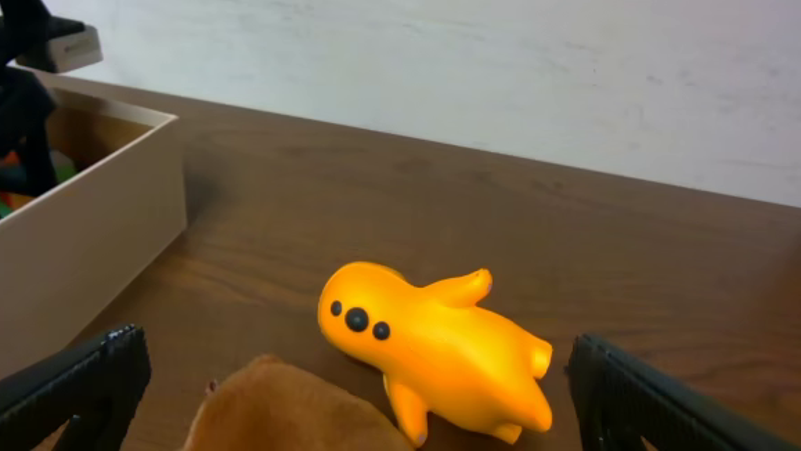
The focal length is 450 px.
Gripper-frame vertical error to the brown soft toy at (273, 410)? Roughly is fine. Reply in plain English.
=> In the tool frame, the vertical correction needed to align with the brown soft toy at (273, 410) is 9 centimetres down.
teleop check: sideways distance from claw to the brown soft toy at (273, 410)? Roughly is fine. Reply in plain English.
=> The left/right gap between the gripper fingers and the brown soft toy at (273, 410) measures 4 centimetres to the left.
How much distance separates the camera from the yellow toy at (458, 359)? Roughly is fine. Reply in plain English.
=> In this image, the depth of the yellow toy at (458, 359) is roughly 24 centimetres.
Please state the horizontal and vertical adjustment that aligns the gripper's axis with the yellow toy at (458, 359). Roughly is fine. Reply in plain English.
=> Aligning the claw with the yellow toy at (458, 359) in the tool frame takes 5 centimetres to the right and 10 centimetres down.
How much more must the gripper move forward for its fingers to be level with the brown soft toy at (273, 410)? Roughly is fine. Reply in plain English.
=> The forward distance from the fingertips along the gripper's pointing direction to the brown soft toy at (273, 410) is 7 centimetres.
